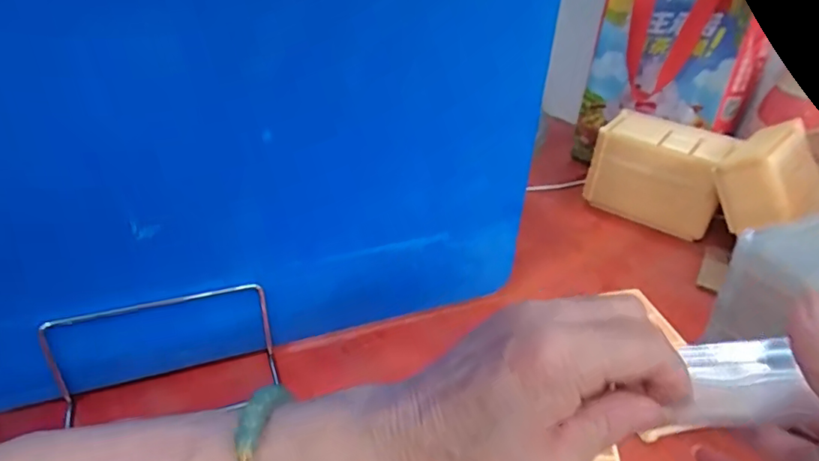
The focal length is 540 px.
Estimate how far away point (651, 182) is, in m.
0.594
